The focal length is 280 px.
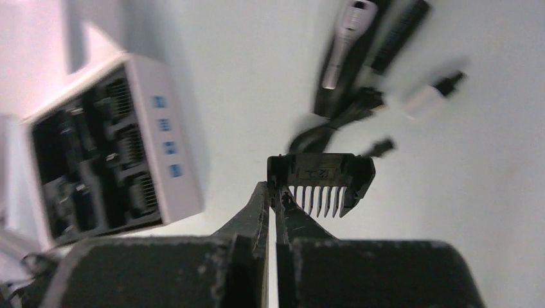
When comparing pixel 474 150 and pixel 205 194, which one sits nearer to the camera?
pixel 474 150

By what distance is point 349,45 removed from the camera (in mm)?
234

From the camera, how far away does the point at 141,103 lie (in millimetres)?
321

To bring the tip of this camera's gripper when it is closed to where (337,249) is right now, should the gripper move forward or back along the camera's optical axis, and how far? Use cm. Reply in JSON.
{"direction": "back", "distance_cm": 11.6}

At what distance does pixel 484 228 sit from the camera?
0.752 ft

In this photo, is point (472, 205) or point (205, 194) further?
point (205, 194)

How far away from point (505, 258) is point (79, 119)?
50.9 cm

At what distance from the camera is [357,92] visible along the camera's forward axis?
0.252m

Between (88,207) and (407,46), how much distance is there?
17.28 inches

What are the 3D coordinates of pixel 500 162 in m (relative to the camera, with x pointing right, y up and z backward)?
(0.184, -0.006, -0.223)

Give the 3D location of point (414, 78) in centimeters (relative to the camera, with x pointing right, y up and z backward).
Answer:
(12.5, 6.9, -24.7)

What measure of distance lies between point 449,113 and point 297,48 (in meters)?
0.159

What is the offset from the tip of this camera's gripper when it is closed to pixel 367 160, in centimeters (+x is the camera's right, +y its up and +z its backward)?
(4.5, 1.5, 1.8)

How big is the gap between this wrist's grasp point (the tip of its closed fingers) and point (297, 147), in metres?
0.143

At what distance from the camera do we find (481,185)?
0.229 m

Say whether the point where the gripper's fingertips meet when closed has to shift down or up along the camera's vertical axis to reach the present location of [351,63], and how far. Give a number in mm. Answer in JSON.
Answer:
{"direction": "up", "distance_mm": 97}

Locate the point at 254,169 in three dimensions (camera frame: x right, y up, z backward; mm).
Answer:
(-23, -17, -326)

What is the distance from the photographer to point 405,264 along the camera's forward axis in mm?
32

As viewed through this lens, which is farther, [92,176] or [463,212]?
[92,176]

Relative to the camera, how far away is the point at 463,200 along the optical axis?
0.235 metres

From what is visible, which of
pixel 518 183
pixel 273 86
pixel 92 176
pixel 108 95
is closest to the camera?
pixel 518 183

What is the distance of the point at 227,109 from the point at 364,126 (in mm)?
163

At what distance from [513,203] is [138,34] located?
1.579ft

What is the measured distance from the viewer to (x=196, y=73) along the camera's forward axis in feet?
1.169

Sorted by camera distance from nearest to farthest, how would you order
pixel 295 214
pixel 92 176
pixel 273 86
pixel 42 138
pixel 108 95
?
1. pixel 295 214
2. pixel 273 86
3. pixel 108 95
4. pixel 92 176
5. pixel 42 138

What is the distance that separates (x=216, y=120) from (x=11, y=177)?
55.7cm

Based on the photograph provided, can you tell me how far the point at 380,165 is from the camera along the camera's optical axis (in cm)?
26.4
